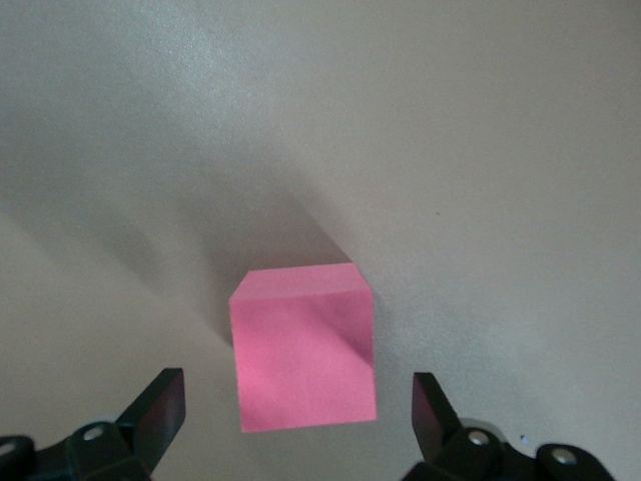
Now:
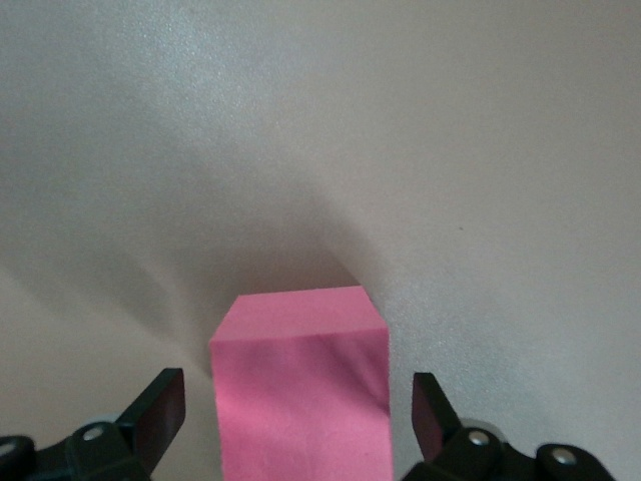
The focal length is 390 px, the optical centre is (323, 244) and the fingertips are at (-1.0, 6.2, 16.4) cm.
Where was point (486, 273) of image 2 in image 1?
[460, 252]
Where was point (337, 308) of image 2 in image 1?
[331, 277]
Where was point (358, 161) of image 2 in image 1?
[349, 157]
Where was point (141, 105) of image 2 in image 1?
[167, 110]
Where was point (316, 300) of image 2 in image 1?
[315, 272]
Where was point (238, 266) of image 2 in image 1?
[249, 245]
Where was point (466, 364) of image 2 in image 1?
[443, 330]
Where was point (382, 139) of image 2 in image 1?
[370, 138]
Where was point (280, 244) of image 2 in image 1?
[284, 226]
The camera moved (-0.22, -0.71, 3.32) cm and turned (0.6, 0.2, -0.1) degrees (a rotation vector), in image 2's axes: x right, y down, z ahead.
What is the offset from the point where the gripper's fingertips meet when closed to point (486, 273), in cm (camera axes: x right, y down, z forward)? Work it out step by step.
In image 1: (460, 252)
Lens distortion: small
Without the rotation = (460, 252) rotated by (-0.6, -0.2, 0.1) degrees = (458, 256)
Parallax in x = 458 − 486 = -28 px
Pixels from centre = 458 − 323 = 135 px
Depth = (focal length × move right − pixels from centre × move ahead) / parallax = (390 × (-0.22) − 135 × 3.32) / (-28) = (-85.8 − 448.2) / (-28) = -534 / (-28) = 19.1 cm
Right of the camera = (x − centre x) × depth / focal length = (486 − 323) × 19.1 / 390 = 8.0 cm
Down from the camera = (y − centre y) × depth / focal length = (273 − 244) × 19.1 / 390 = 1.4 cm
Offset = (right, down, depth) − fingertips = (8.0, 1.4, 19.1) − (-1.0, 6.2, 16.4) = (9.0, -4.8, 2.7) cm
Would closing now pinch that exact spot? no
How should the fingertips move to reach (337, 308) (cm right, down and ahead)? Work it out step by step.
In image 1: (331, 277)
Lens distortion: small
Without the rotation = (331, 277) rotated by (-0.6, -0.2, 0.1) degrees = (330, 281)
Parallax in y = 281 − 308 = -27 px
Pixels from centre = 281 − 244 = 37 px
Depth = (focal length × move down − pixels from centre × move ahead) / parallax = (390 × (-0.71) − 37 × 3.32) / (-27) = (-276.9 − 122.84) / (-27) = -399.74 / (-27) = 14.8 cm
Right of the camera = (x − centre x) × depth / focal length = (337 − 323) × 14.8 / 390 = 0.5 cm
Down from the camera = (y − centre y) × depth / focal length = (308 − 244) × 14.8 / 390 = 2.4 cm
Offset = (right, down, depth) − fingertips = (0.5, 2.4, 14.8) − (-1.0, 6.2, 16.4) = (1.5, -3.8, -1.6) cm
Would closing now pinch that exact spot? no
